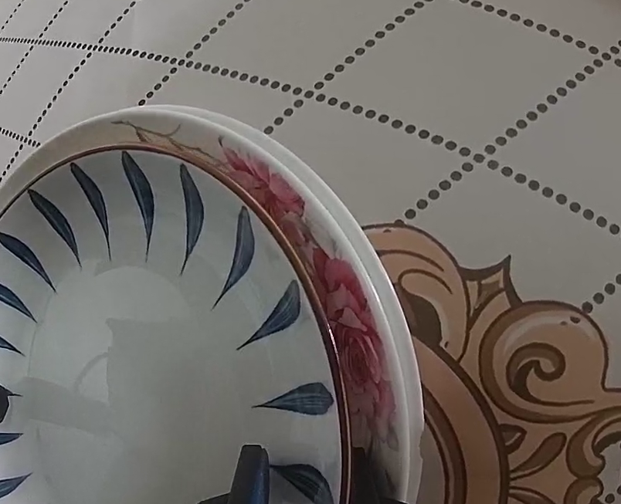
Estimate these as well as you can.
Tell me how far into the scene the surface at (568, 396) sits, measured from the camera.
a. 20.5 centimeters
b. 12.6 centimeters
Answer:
b
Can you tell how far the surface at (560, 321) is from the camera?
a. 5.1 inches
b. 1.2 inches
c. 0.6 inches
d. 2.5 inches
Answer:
a
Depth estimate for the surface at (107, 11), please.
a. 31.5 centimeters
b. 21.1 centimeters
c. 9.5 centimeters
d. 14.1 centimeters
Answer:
b
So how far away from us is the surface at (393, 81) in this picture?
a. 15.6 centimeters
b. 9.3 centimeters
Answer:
a
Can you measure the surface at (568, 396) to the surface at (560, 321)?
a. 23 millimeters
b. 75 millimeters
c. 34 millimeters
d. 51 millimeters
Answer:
a
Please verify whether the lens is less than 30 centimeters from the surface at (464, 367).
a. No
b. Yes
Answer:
b
